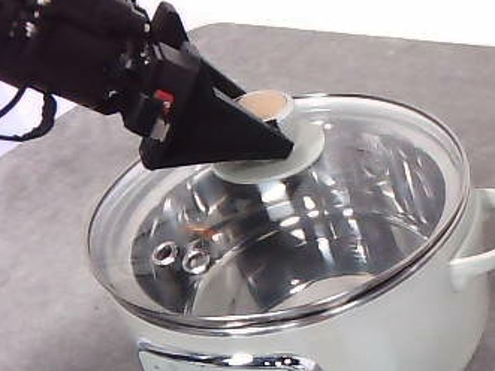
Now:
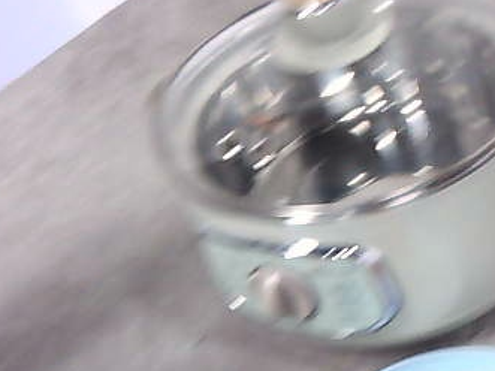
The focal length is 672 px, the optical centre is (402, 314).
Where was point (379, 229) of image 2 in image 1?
[314, 338]
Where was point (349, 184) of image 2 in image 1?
[286, 289]
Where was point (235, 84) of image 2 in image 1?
[171, 199]
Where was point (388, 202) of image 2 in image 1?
[323, 310]
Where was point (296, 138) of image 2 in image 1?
[235, 245]
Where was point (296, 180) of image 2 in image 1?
[235, 287]
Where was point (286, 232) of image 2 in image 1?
[223, 344]
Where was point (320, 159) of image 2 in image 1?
[258, 266]
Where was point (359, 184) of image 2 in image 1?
[296, 289]
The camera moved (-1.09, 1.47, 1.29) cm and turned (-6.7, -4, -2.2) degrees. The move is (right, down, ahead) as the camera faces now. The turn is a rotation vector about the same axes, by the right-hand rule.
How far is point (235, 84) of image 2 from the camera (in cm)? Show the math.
In image 1: (171, 199)
Lens distortion: small
With the camera's turn undone = (171, 199) rotated by (6.7, 4, 2.2) degrees = (223, 111)
Parallax in y = 111 - 84 = 27 px
Pixels from centre = 111 - 314 = -203 px
Depth = (focal length · move down - pixels from centre · move ahead) / parallax = (672 · 1.47 - (-203) · 1.29) / 27 = (987.84 - (-261.87)) / 27 = 1249.71 / 27 = 46.3 cm
